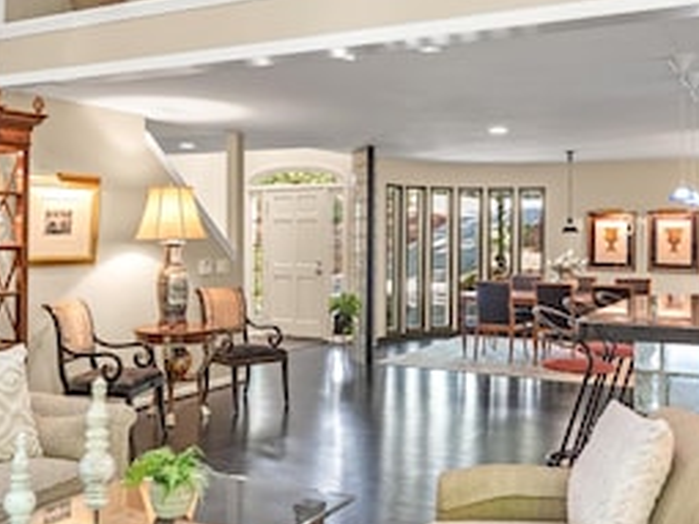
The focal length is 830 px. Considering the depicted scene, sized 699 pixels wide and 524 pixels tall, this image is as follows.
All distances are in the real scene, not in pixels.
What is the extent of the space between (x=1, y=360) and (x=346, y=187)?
25.3 feet

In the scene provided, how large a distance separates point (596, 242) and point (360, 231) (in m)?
3.53

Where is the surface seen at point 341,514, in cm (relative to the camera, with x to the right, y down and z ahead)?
(-4, 130, 430)

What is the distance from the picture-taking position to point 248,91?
5.68 metres

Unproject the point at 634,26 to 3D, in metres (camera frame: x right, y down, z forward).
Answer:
(1.35, -1.11, 3.90)

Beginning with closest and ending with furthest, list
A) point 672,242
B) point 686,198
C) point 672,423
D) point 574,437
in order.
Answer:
point 672,423 → point 574,437 → point 686,198 → point 672,242

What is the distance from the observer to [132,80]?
17.0 feet

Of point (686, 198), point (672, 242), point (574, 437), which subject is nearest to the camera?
point (574, 437)

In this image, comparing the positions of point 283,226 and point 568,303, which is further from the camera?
point 283,226

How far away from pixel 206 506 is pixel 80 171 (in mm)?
3819

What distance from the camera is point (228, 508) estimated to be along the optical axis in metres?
3.11

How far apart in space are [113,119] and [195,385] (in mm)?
2410

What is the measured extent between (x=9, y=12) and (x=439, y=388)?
482 cm

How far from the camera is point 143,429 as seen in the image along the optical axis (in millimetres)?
6182

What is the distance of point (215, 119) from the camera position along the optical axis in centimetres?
705

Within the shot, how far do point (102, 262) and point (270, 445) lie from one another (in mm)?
2011

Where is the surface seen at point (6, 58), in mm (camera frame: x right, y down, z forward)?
(-2220, -1319, 5432)

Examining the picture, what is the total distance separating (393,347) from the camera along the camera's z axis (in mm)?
10950

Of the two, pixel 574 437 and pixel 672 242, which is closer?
pixel 574 437

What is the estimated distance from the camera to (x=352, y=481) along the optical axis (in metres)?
4.93

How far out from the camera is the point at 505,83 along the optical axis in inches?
218

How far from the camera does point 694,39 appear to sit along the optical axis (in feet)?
14.0

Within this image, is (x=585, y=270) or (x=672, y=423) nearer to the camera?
(x=672, y=423)
